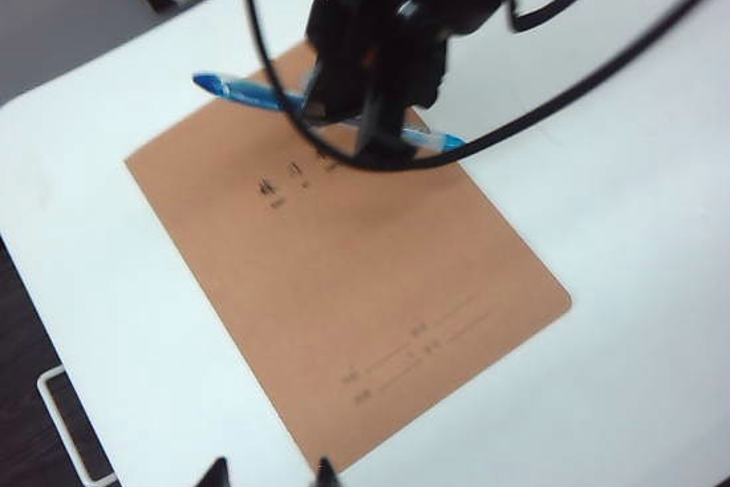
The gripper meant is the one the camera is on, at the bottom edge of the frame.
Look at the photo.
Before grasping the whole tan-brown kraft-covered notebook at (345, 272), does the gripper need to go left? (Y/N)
N

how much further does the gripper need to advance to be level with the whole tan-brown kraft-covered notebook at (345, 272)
Approx. 254 millimetres.

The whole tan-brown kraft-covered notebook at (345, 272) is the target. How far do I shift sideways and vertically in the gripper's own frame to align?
Right by 17 millimetres / down by 120 millimetres.

